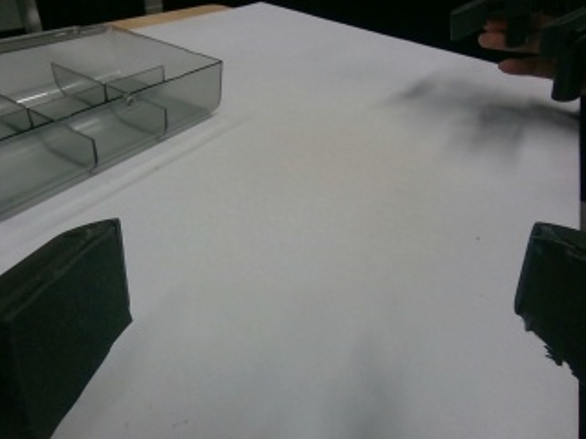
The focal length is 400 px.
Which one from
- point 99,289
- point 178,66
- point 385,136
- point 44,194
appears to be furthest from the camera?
point 385,136

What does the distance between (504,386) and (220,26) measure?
1.744 ft

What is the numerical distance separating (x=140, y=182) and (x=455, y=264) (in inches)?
7.54

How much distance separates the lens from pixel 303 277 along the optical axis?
0.199m

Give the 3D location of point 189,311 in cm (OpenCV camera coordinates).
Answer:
(-4.6, 4.1, 17.3)

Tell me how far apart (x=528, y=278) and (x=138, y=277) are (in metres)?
0.161

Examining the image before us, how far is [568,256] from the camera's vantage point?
0.067m

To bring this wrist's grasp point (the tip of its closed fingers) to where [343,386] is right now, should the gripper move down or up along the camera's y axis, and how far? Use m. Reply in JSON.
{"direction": "down", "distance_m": 0.060}

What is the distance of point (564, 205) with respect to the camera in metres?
0.289

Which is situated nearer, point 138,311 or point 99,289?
point 99,289

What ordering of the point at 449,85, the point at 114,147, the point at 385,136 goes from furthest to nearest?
1. the point at 449,85
2. the point at 385,136
3. the point at 114,147

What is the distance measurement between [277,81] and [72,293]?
14.59 inches

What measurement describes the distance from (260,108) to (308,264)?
18.8 centimetres

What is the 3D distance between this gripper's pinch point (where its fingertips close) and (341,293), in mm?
88

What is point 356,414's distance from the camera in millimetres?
149

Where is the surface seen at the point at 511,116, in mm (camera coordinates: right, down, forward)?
(225, -107, 412)

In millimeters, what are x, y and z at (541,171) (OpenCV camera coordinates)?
(202, -40, 326)

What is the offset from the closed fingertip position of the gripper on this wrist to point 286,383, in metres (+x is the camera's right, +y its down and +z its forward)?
(-0.010, 0.058, 0.042)

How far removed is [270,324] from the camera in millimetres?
175

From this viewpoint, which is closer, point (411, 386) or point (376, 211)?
point (411, 386)

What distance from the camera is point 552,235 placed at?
7.2cm

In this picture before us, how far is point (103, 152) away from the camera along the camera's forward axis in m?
0.237

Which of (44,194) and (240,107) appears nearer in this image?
(44,194)

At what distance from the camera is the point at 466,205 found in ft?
0.889

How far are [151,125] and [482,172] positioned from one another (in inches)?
9.77

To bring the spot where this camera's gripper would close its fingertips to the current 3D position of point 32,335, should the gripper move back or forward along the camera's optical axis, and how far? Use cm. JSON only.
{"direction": "back", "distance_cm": 5.6}

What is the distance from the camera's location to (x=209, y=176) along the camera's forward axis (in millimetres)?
256
